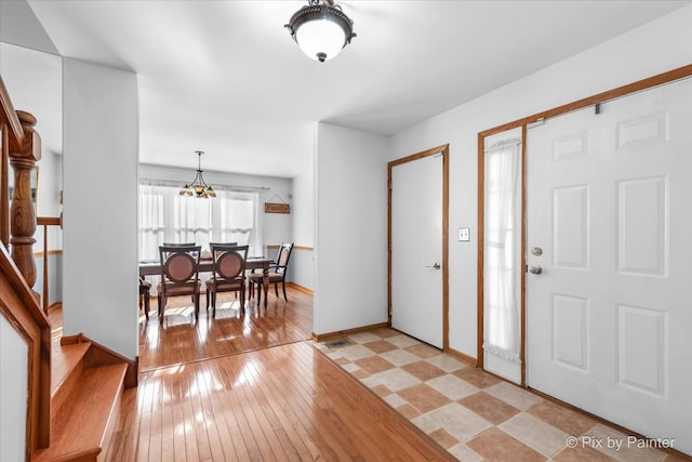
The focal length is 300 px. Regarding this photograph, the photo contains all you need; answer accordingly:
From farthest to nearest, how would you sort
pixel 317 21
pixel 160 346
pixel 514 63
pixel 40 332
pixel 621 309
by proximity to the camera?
pixel 160 346 > pixel 514 63 > pixel 621 309 > pixel 317 21 > pixel 40 332

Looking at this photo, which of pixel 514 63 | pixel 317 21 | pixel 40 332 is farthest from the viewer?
pixel 514 63

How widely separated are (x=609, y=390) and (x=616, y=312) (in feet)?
1.68

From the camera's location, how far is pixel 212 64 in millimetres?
2369

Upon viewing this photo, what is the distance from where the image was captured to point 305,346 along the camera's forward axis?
332cm

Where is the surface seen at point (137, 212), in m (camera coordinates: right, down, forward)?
(-1.71, -0.15, 2.48)

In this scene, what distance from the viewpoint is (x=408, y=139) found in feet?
12.2

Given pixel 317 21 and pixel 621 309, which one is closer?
pixel 317 21

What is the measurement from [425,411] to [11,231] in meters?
2.51

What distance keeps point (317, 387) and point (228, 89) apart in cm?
273

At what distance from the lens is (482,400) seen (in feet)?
7.36

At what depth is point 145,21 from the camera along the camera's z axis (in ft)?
6.14

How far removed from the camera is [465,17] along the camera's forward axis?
1854mm

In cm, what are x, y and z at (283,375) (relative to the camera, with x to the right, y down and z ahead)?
(-54, 126, 262)

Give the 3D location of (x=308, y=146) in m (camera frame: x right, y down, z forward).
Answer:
(-0.58, -1.31, 4.69)

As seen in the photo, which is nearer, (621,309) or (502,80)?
(621,309)

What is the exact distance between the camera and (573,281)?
2172 millimetres

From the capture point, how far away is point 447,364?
288cm

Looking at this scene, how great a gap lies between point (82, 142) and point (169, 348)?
2.12 meters

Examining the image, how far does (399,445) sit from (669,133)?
7.89 feet

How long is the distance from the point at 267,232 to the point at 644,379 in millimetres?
6351

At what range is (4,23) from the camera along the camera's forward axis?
1.94 metres
